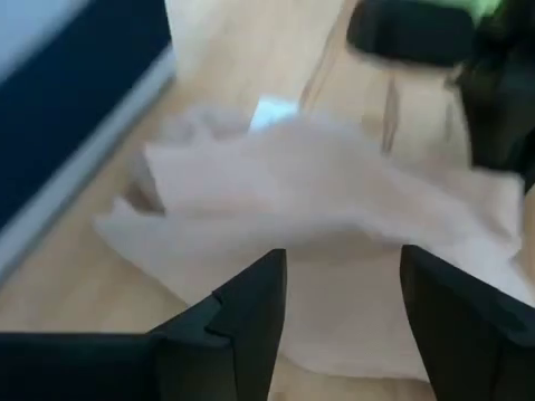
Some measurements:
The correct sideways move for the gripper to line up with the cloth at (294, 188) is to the left.
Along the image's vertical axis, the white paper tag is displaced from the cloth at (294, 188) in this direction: up.
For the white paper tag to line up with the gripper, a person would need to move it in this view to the right.
